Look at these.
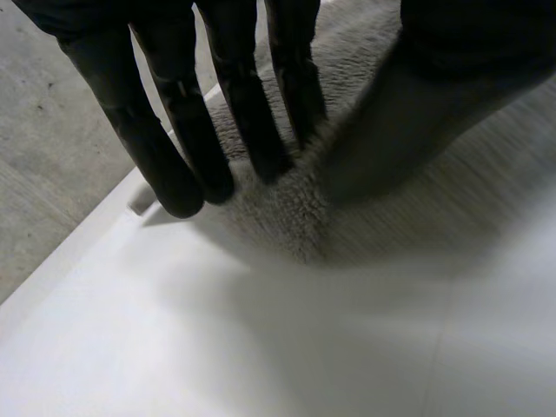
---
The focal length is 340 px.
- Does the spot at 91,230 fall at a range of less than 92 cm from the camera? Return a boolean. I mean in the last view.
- True
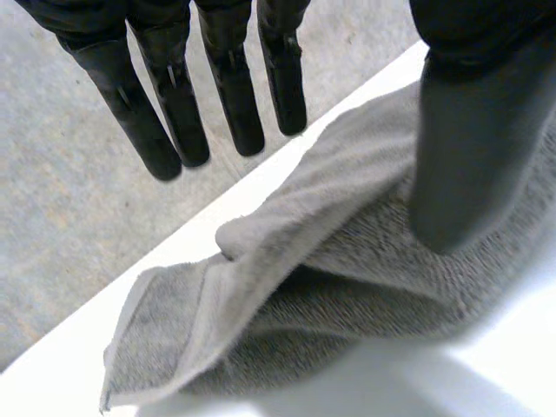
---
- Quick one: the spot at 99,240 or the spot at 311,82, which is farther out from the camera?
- the spot at 311,82
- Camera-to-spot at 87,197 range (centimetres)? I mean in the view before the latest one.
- I'd say 52.8 cm.
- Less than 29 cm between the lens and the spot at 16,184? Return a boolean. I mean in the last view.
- False
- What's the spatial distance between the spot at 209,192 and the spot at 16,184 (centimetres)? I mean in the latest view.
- The distance is about 32.9 cm.
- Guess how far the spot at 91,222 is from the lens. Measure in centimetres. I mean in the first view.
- Maybe 48.6 cm.
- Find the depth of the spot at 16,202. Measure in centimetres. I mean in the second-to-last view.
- 46.4 cm or so.
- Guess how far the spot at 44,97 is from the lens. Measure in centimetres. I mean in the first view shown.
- I'd say 49.5 cm.
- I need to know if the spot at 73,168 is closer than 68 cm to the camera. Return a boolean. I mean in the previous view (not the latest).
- True
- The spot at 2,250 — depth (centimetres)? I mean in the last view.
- The depth is 57.4 cm.
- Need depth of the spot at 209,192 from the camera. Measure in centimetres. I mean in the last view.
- Depth: 70.7 cm.
